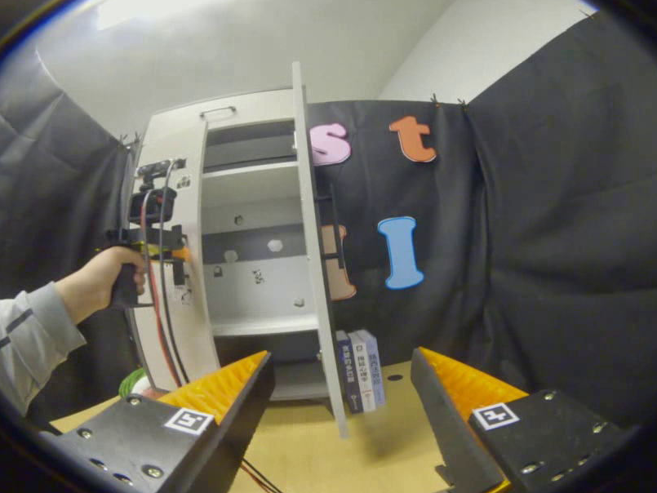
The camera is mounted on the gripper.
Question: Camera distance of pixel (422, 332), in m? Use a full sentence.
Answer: In camera coordinates, pixel (422, 332) has a depth of 0.953 metres.

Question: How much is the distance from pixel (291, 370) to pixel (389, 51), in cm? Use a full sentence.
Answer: The segment joining pixel (291, 370) and pixel (389, 51) has a length of 268.1 centimetres.

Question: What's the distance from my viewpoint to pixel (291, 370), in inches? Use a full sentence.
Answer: The distance from the camera to pixel (291, 370) is 29.6 inches.

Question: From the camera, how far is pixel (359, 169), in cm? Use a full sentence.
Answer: The distance from the camera to pixel (359, 169) is 101.1 centimetres.

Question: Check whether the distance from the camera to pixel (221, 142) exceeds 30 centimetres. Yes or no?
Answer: Yes

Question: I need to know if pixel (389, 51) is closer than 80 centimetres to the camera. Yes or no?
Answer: No

